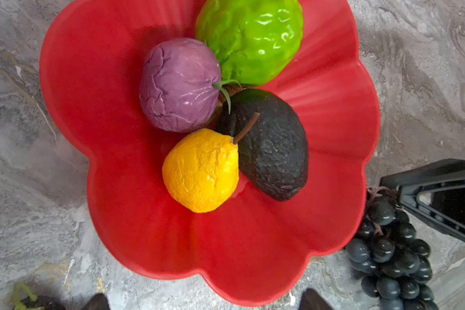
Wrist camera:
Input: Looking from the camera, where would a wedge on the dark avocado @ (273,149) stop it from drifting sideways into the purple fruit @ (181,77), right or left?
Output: Left
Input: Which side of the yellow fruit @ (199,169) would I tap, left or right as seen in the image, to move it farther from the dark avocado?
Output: Right
